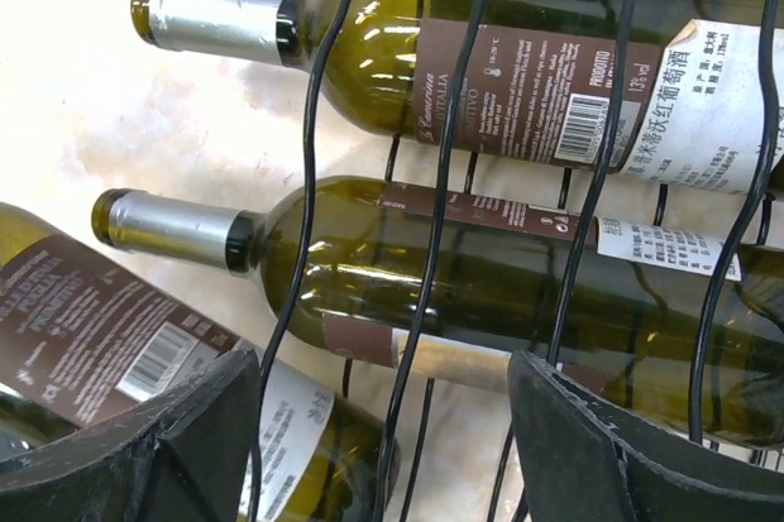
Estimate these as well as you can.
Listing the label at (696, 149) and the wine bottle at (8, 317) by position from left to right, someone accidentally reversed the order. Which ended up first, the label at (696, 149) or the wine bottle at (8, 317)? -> The label
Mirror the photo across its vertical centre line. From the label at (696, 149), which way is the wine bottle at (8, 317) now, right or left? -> Right
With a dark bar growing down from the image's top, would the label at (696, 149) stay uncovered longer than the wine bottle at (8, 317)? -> No
